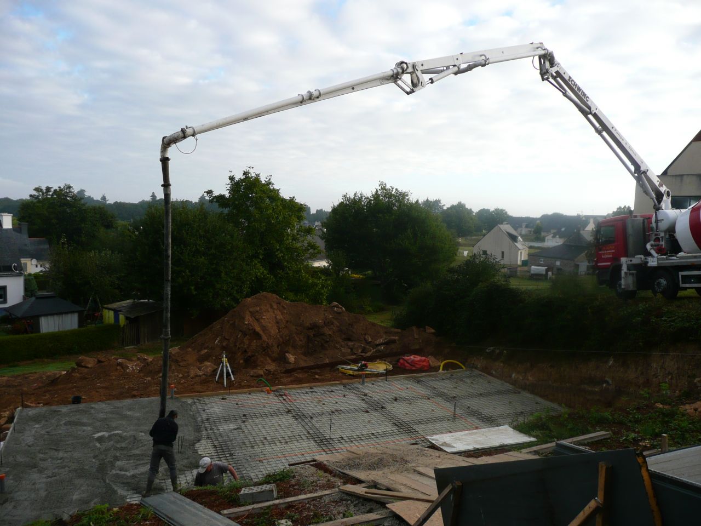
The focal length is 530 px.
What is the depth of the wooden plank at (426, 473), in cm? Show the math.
Edge pixels: (414, 469), (435, 476)
Real span ≈ 35.6 cm
Apparent span = √((435 - 414)² + (476 - 469)²) = 22 px
Distance from the camera = focal length × real span / apparent span = 530 × 35.6 / 22 = 857.6 cm
